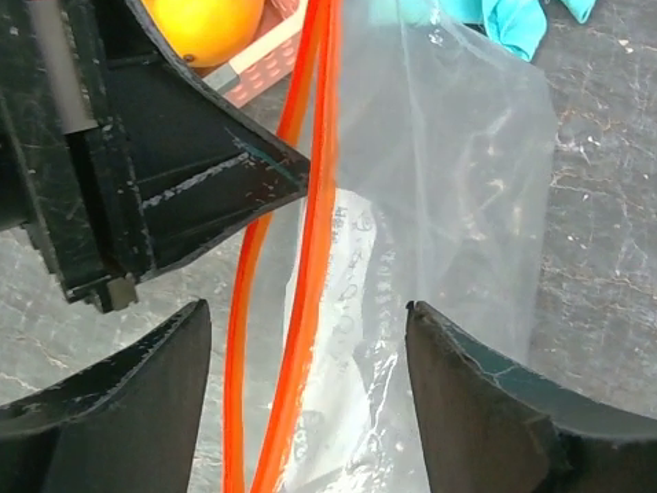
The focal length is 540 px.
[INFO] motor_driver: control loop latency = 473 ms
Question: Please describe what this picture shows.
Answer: A clear plastic bag with an orange seal lies on a grey, veined surface, with black gripper parts around it and a yellow-orange fruit, a pinkish container and a teal cloth near the top.

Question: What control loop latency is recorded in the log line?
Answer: 473 ms

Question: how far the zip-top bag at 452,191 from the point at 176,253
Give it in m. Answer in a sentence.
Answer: The 3D distance between the zip-top bag at 452,191 and the point at 176,253 comes to 0.263 m.

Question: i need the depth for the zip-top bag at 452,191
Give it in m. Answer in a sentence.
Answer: The image puts the zip-top bag at 452,191 at a depth of 0.388 m.

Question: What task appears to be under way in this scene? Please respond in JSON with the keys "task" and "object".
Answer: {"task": "holding open or handling a bag with grippers", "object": "clear plastic bag with an orange seal"}

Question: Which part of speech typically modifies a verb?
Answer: An adverb typically modifies a verb.

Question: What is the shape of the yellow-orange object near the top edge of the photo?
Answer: The visible part of the object is rounded, like a ball.

